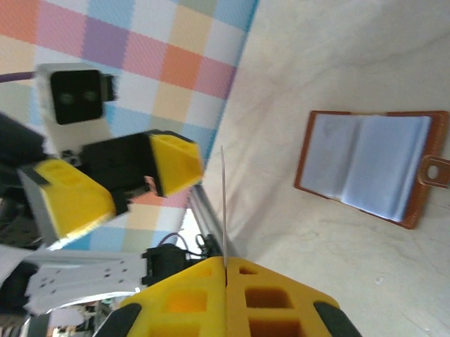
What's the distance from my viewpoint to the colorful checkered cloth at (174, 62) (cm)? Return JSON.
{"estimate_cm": 67.1}
